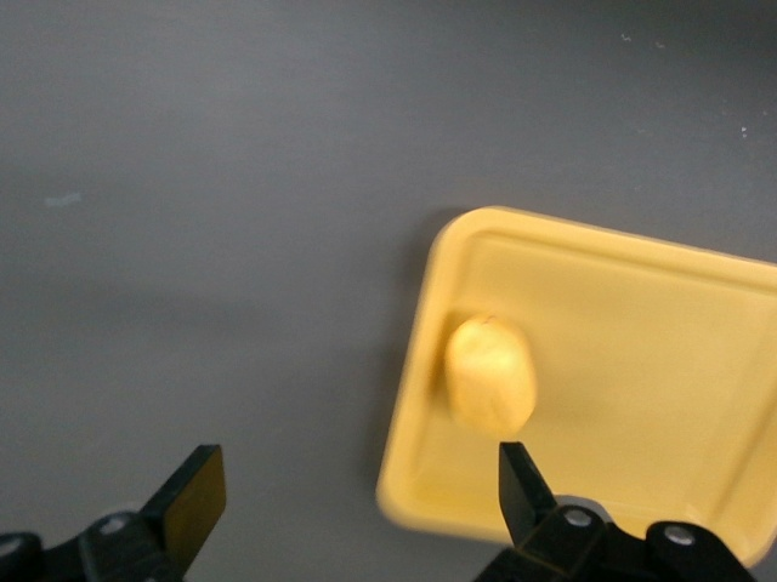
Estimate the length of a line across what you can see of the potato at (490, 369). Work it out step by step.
Actual size ≈ 8.8 cm
Edges: (487, 318), (494, 437)
Size in pixels = √((494 − 487)² + (437 − 318)²) = 119 px
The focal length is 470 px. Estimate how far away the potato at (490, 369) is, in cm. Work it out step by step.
Depth = focal length × actual size ÷ size in pixels = 470 × 8.8 ÷ 119 = 34.8 cm
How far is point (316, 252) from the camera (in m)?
0.350
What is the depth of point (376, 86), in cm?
31.5
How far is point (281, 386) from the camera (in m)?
0.384
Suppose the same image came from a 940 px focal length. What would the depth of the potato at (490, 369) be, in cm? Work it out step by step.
Depth = focal length × actual size ÷ size in pixels = 940 × 8.8 ÷ 119 = 69.5 cm
